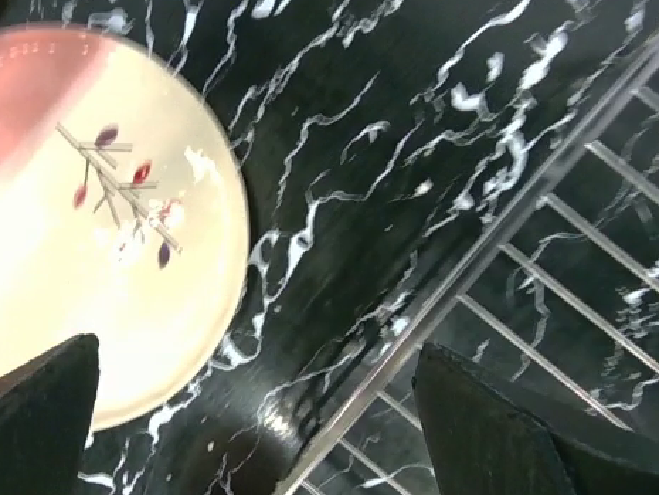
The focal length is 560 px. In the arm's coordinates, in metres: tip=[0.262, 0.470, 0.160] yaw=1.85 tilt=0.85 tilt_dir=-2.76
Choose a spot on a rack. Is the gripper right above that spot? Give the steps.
Rack: at (462, 298)
Where the gripper would land: (285, 309)
Offset right in the picture ≈ 0.091 m
Offset up in the picture ≈ 0.005 m
Picture right, in the arm's axes = (cos(yaw), sin(yaw)) = (cos(1.85), sin(1.85)) = (-0.276, 0.961)
Picture up, in the arm's axes = (-sin(yaw), cos(yaw)) = (-0.961, -0.276)
Move = offset right * picture right + offset up * picture up = 0.091 * (-0.276, 0.961) + 0.005 * (-0.961, -0.276) = (-0.030, 0.086) m
New position = tip + move = (0.262, 0.470) + (-0.030, 0.086) = (0.232, 0.556) m
Length of the move = sqrt((-0.030)^2 + 0.086^2) = 0.091 m
Lined up (within 0.02 m)? 0.091 >= 0.02, so no
